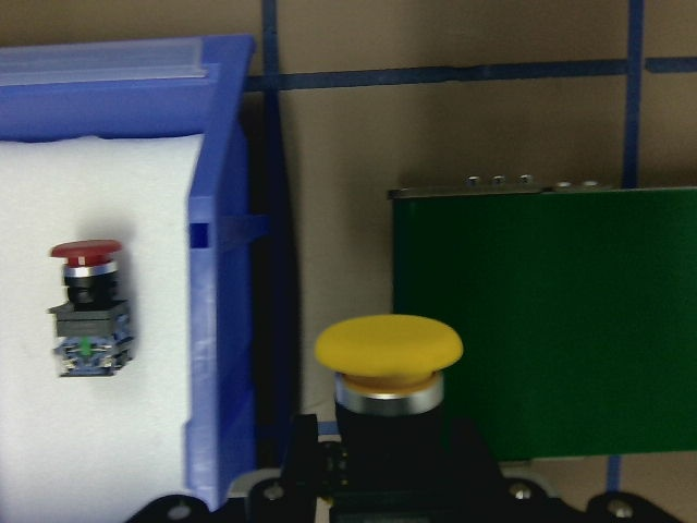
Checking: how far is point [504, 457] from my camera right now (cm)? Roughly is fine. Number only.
29
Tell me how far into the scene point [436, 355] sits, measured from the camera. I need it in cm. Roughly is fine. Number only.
14
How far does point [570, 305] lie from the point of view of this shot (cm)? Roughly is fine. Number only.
28
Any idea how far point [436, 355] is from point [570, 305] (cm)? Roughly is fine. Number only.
17
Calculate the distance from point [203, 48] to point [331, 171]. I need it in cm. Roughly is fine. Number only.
11
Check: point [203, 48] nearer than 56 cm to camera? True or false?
True.
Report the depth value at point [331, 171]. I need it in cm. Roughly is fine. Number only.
34
